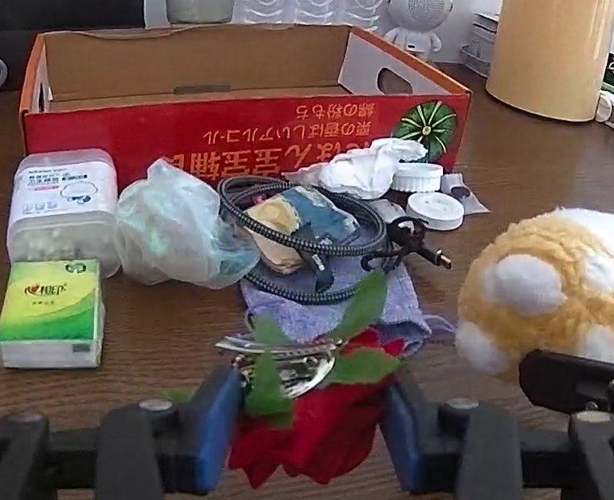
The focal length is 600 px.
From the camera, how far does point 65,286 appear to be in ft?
0.933

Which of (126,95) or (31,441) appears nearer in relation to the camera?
(31,441)

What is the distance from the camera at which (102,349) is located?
0.272m

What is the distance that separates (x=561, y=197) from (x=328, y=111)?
213 mm

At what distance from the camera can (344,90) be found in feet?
2.094

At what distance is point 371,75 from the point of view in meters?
0.593

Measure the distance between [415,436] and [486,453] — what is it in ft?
0.081

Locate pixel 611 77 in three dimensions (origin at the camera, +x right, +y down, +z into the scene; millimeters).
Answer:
(433, -241, 753)

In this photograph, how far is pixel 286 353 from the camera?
15.6 centimetres

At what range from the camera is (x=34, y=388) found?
0.253 m

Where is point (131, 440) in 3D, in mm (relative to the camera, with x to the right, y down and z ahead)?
(-28, 30, 89)

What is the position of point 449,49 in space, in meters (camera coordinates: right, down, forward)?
(0.203, -0.284, 0.811)

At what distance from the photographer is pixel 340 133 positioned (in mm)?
427

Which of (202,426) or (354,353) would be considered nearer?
(202,426)

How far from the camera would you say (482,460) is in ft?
0.275

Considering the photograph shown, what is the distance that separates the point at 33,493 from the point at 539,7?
67.4 cm

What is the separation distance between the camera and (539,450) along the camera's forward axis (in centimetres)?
9.4

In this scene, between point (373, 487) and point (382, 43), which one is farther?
point (382, 43)

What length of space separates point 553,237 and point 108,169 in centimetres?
26.2

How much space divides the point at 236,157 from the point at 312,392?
285mm

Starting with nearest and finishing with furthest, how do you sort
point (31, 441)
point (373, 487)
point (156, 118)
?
point (31, 441)
point (373, 487)
point (156, 118)

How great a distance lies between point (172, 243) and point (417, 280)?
14.8cm

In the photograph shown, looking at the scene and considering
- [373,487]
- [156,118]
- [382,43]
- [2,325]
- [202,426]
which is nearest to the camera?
[202,426]
